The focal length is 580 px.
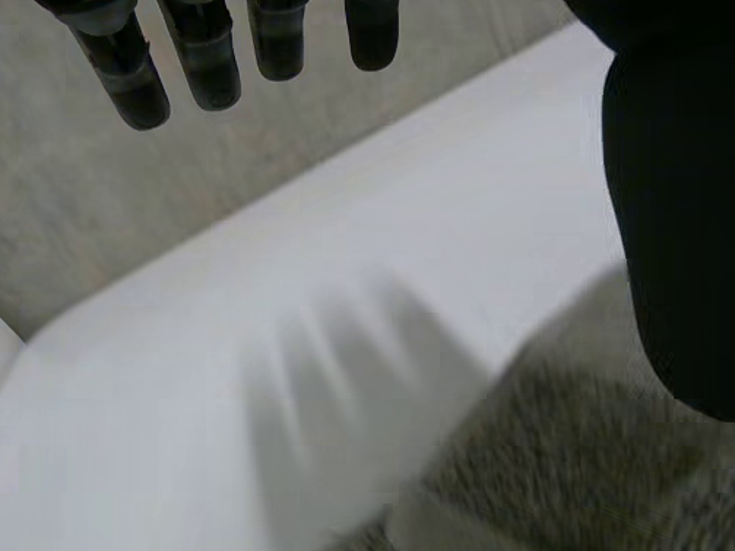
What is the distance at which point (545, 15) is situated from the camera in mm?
595

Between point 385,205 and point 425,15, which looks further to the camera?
point 425,15

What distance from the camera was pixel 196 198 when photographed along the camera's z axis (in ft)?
1.861

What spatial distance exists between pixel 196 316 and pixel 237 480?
0.188 meters

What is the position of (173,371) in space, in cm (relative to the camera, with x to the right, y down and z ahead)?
(-11.4, 5.7, 34.2)

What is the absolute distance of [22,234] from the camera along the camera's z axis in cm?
53.8

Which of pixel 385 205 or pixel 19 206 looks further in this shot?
pixel 19 206

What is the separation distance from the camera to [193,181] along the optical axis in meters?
0.561

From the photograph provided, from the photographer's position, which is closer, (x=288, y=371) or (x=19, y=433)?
(x=288, y=371)

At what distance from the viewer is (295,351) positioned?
296 millimetres

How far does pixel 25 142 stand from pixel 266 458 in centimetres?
42.5

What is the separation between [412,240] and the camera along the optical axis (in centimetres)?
34.9

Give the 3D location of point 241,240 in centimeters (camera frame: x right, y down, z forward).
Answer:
(-10.7, -3.0, 49.6)

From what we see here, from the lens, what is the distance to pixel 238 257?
0.463 metres

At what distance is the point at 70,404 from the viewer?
14.71 inches

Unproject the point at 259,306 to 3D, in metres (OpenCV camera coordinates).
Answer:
(-0.068, 0.020, 0.365)

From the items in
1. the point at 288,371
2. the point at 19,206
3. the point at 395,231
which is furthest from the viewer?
the point at 19,206

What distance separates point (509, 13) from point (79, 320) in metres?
0.511

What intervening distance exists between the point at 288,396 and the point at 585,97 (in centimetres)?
31.8

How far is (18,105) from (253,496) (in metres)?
0.446

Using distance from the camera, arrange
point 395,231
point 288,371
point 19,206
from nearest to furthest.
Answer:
point 288,371 → point 395,231 → point 19,206

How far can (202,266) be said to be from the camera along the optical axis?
48.7 centimetres

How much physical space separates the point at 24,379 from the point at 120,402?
17.1 cm
